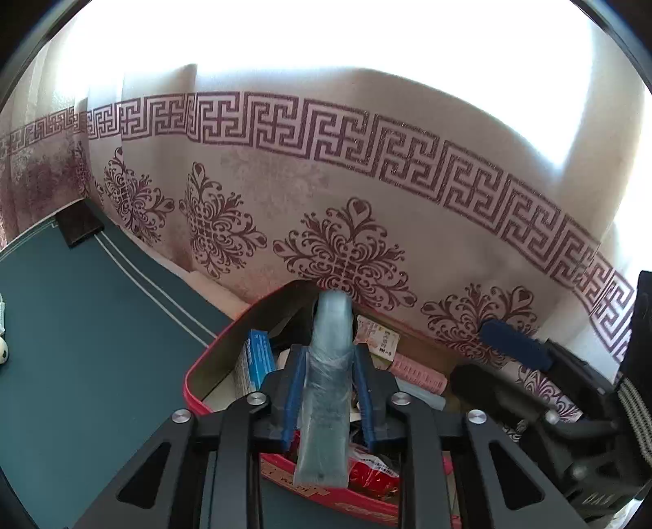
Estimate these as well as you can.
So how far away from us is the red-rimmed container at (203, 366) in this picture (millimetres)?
roughly 149 mm

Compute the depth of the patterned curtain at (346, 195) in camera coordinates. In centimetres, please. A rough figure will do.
roughly 19 cm

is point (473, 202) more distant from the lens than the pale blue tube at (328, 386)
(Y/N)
Y

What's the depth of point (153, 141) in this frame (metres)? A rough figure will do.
roughly 0.19 m

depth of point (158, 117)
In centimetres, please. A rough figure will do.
roughly 18 cm

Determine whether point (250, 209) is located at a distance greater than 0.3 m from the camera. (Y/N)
N

